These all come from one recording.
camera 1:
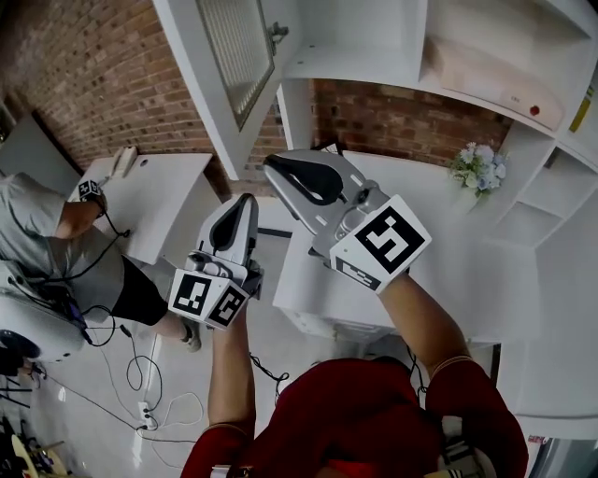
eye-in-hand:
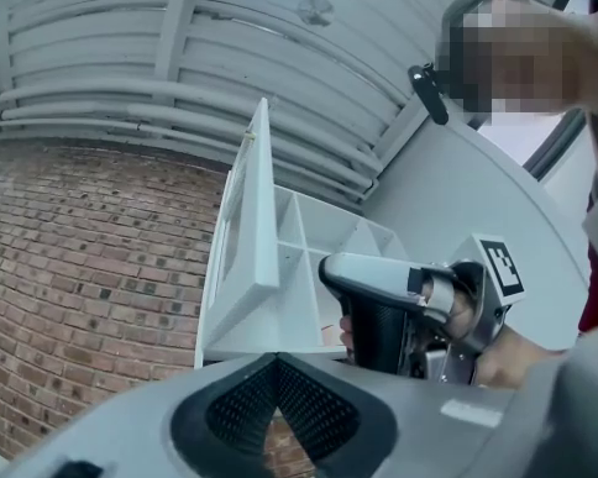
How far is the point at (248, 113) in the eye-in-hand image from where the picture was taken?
1052 mm
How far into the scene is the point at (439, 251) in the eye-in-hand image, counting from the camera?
1114 mm
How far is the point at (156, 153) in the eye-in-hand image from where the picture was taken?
1030 mm
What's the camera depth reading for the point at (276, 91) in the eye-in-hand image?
1284 mm
